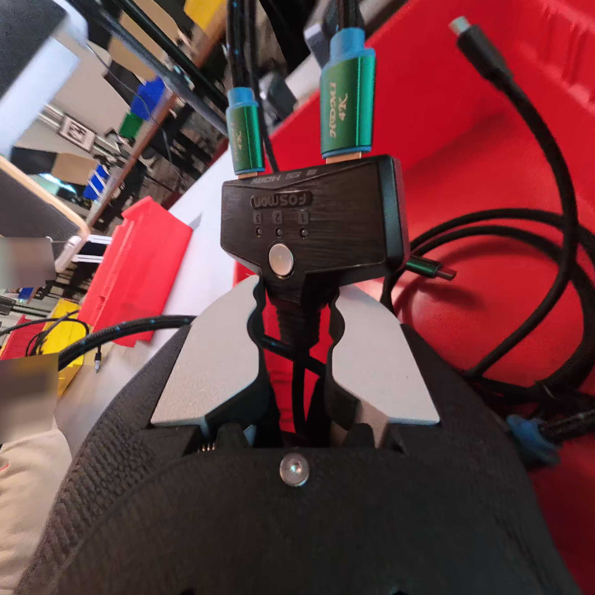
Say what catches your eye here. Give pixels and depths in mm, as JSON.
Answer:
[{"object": "red bin", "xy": [482, 161], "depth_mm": 192}, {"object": "black switch", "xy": [309, 222], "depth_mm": 100}]

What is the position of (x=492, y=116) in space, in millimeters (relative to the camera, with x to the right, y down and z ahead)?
(153, -142, 196)

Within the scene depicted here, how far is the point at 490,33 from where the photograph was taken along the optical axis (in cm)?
15.6

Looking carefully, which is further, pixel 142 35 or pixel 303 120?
pixel 142 35

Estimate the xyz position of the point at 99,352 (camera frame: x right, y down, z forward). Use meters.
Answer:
(-0.557, 0.155, 0.703)

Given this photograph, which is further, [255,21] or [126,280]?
[126,280]

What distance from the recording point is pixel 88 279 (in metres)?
3.784

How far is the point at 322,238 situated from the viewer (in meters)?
0.097

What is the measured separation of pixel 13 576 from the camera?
33.1cm

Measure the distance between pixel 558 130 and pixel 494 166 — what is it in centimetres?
3.8

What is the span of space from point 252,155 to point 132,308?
1.617ft

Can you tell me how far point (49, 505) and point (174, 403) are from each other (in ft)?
1.810

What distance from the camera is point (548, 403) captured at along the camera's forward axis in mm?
123

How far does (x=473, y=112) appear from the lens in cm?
19.4

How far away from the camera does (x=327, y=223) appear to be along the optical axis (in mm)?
95

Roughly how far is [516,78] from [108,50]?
6.300 ft

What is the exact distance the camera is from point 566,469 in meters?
0.120

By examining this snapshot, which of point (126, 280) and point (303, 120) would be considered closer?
point (303, 120)
